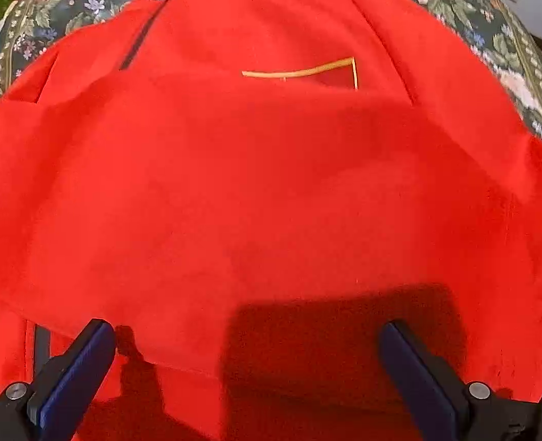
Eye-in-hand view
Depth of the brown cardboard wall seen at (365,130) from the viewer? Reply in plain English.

I'd need a view that shows the brown cardboard wall, and this one doesn't.

Can the camera see the large red garment right now? (Y/N)

Y.

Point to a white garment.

I can't spot any white garment.

